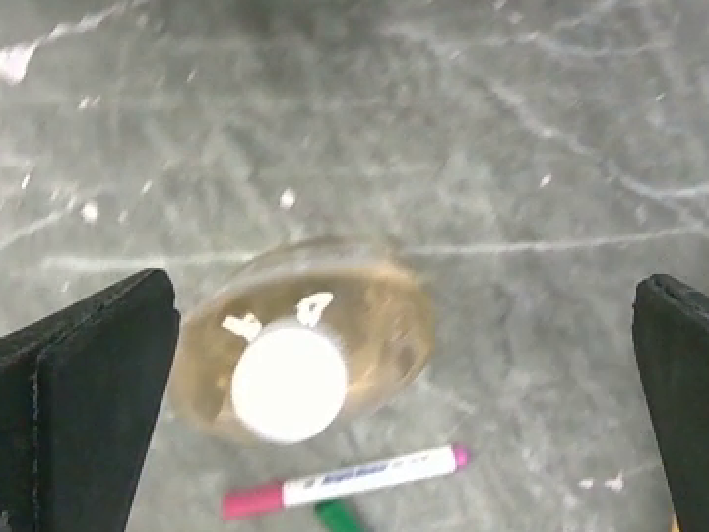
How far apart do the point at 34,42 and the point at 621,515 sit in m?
0.38

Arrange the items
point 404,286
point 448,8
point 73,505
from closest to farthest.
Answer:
point 73,505, point 404,286, point 448,8

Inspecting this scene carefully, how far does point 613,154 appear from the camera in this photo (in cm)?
38.9

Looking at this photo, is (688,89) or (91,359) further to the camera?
(688,89)

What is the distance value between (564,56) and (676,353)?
29.1cm

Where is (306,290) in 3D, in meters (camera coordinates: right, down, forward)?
(-0.015, 0.007, 0.247)

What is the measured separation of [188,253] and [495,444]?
18.4 centimetres

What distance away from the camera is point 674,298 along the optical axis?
0.12m

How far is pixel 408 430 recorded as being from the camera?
0.40m

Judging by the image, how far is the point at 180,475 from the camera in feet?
1.33

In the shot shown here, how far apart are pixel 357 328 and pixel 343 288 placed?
1.4 cm

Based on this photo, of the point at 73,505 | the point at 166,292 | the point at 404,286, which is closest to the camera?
the point at 73,505

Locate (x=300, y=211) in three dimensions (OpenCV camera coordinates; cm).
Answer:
(-2.6, -2.7, 39.0)

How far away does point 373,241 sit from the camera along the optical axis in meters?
0.39

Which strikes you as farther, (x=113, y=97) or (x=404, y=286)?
(x=113, y=97)

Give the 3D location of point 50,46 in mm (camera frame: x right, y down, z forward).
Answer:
(-146, -106, 378)

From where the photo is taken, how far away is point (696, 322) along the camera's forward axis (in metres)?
0.12

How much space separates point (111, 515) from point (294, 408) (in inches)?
3.45

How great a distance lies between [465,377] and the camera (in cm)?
40.1

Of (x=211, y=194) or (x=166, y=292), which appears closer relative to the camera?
(x=166, y=292)

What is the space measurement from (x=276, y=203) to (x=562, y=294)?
15.3 cm

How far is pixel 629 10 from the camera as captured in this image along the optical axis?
0.38m

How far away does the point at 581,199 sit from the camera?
15.41 inches
